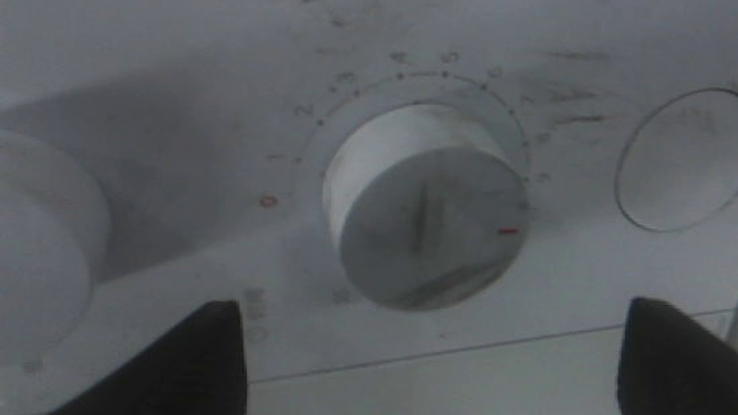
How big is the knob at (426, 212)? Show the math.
Physical size ≈ 3.9 cm
Edge pixels: (378, 116), (468, 296)
Size in pixels = √((468 − 378)² + (296 − 116)²) = 201 px
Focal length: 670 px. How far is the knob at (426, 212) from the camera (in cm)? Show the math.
Depth = focal length × physical size ÷ size in pixels = 670 × 3.9 ÷ 201 = 13.0 cm
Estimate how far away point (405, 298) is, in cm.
12.7
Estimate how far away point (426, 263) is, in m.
0.125
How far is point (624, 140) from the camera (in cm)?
14.3
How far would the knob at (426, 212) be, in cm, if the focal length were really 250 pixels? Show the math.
Depth = focal length × physical size ÷ size in pixels = 250 × 3.9 ÷ 201 = 4.9 cm
